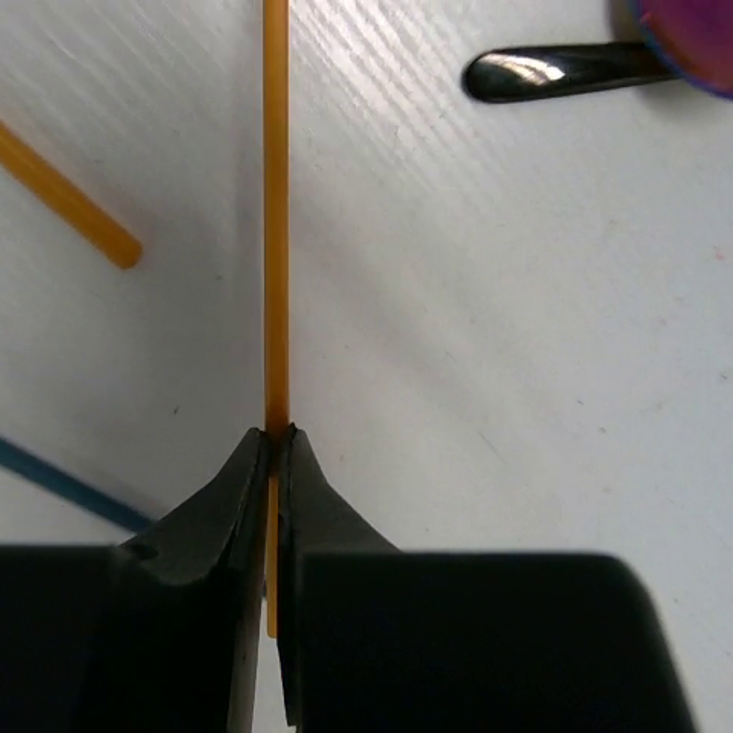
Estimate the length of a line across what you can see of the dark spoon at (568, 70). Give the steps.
Real span ≈ 1.0 cm
Edge pixels: (566, 45), (571, 95)
Apparent span = √((571 - 566)² + (95 - 45)²) = 50 px
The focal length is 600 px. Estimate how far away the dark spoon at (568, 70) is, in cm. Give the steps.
Distance from the camera = focal length · real span / apparent span = 600 · 1.0 / 50 = 12.0 cm
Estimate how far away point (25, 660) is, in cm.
3.0
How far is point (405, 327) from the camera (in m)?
0.159
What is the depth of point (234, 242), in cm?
14.5
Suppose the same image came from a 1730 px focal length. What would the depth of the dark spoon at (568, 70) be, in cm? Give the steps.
Distance from the camera = focal length · real span / apparent span = 1730 · 1.0 / 50 = 34.6 cm
